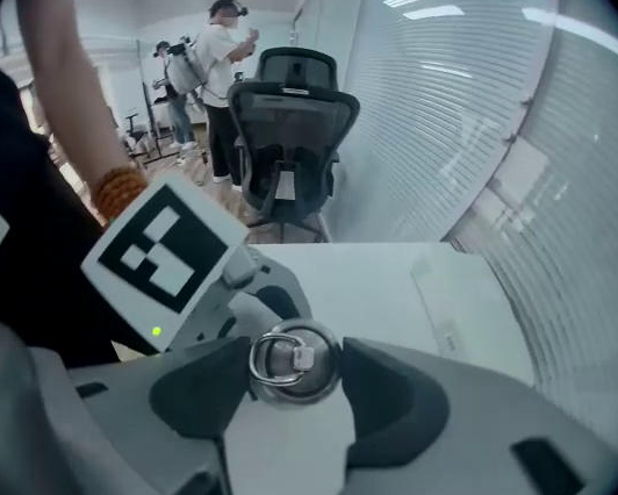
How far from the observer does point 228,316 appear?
0.127 meters

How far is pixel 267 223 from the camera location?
1315 mm

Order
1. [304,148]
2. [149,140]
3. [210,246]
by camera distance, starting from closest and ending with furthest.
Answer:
[210,246]
[304,148]
[149,140]

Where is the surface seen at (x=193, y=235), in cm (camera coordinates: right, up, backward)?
(-6.2, 0.7, -8.3)

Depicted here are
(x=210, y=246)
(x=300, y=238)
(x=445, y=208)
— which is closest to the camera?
(x=210, y=246)

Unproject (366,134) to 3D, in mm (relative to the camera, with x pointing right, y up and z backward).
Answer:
(312, 603, -829)

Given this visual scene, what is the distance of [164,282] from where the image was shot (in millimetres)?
72

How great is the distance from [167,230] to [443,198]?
664 millimetres

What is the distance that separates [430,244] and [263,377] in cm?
49.2

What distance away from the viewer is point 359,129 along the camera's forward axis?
0.881 metres

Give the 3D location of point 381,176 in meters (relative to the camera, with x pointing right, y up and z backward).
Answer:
(0.344, 0.336, -0.770)

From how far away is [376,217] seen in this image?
0.836 m

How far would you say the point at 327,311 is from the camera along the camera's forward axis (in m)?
0.259

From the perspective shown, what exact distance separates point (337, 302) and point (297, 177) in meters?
0.712

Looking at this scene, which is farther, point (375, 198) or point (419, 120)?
point (375, 198)

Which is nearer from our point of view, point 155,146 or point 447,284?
point 447,284

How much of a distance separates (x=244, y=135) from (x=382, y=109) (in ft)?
2.122

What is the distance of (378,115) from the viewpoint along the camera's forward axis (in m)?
0.716

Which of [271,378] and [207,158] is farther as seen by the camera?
[207,158]

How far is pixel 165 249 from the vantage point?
0.072m

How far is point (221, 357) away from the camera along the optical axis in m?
0.063

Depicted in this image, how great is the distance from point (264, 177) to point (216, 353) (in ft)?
3.083

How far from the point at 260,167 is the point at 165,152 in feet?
8.363
